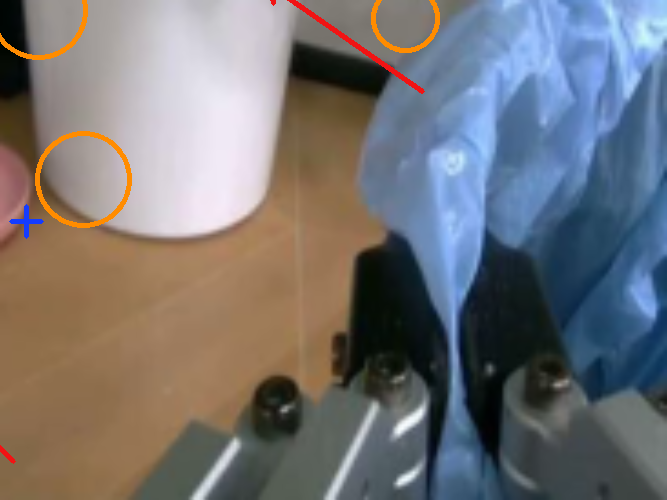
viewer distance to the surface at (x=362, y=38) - 47.9 inches
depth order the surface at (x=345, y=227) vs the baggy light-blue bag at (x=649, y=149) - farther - the surface at (x=345, y=227)
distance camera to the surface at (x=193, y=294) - 29.5 inches
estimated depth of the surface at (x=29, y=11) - 27.6 inches
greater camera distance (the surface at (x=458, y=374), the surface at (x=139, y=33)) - the surface at (x=139, y=33)
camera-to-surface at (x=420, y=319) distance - 4.2 inches
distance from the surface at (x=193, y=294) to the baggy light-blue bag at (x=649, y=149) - 25.4 inches
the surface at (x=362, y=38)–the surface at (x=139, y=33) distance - 25.7 inches
